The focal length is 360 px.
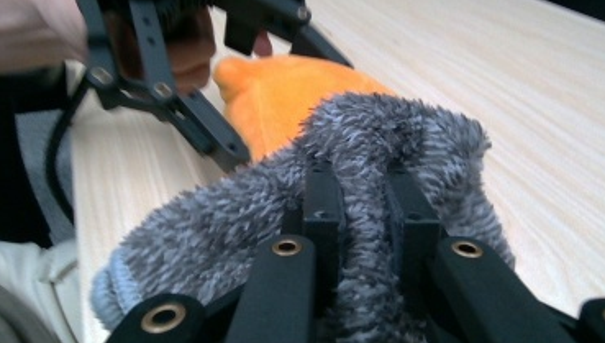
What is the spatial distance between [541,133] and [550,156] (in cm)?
2.9

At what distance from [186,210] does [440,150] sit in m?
0.066

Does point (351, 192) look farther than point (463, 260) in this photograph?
Yes

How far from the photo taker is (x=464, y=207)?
9.5 cm

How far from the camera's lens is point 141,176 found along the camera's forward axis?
27.1cm

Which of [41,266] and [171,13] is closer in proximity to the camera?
[171,13]

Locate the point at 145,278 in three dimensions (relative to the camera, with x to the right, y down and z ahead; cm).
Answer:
(-3.5, 2.4, 8.2)

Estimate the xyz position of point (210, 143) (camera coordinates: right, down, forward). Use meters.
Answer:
(-0.037, -0.012, 0.148)

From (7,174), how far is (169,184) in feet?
0.784

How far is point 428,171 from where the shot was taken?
0.307 feet

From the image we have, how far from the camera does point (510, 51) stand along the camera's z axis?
1.255ft

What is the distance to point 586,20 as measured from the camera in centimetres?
43.0

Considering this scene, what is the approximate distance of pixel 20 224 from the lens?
409 millimetres

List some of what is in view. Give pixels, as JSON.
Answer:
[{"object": "toy", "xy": [284, 97]}, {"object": "grey fuzzy cloth", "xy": [399, 132]}]

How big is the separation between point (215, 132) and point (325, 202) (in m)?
0.079

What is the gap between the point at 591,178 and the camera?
248mm

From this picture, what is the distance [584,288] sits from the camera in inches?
7.56

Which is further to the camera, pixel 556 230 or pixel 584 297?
pixel 556 230
